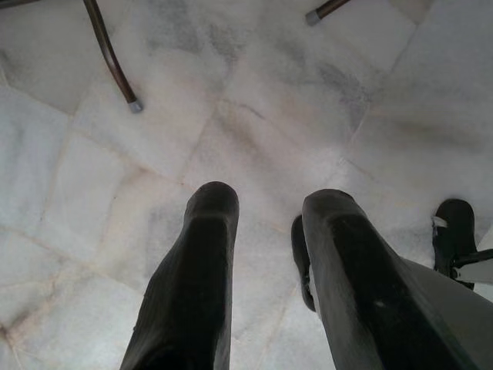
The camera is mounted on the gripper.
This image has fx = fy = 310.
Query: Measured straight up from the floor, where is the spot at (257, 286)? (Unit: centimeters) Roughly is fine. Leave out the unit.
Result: 0
